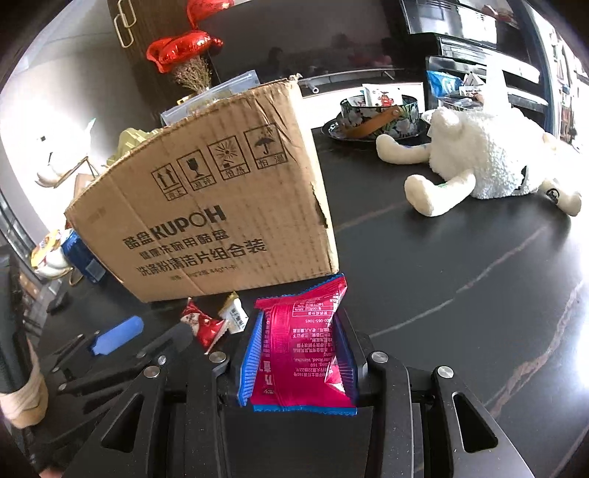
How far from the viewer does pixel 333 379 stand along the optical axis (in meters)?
0.093

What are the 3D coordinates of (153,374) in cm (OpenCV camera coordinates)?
(-5.3, 4.5, 6.2)

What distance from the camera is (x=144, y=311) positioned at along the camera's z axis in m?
0.225

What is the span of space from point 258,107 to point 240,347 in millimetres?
107

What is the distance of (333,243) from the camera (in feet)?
0.541

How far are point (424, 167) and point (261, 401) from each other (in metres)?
0.327

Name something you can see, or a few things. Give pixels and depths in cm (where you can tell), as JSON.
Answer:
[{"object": "red balloon", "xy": [180, 48]}, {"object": "patterned bowl", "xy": [379, 110], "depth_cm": 28.9}, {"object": "white plush sheep", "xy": [486, 158]}, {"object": "red snack packet", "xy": [302, 342], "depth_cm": 10.1}]

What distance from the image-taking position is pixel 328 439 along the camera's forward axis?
0.357ft

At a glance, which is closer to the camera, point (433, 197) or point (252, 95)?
point (252, 95)

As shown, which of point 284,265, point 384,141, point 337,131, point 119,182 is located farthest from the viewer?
point 337,131

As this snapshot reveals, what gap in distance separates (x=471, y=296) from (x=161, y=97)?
1.945 metres

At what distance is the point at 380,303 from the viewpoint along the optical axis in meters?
0.166

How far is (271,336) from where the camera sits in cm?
10.4

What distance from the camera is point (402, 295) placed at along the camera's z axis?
16.4 cm

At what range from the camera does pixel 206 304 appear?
0.206 metres

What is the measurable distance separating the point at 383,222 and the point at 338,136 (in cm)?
23.0

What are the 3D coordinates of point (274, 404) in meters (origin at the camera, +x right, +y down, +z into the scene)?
(-0.012, 0.077, 0.096)

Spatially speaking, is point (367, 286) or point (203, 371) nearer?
point (203, 371)
